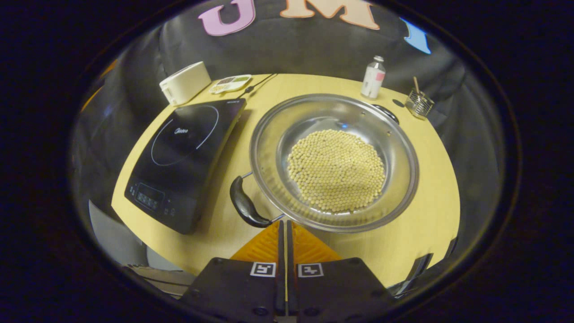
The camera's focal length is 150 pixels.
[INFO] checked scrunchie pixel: not in view
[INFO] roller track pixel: not in this picture
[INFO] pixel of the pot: (334,161)
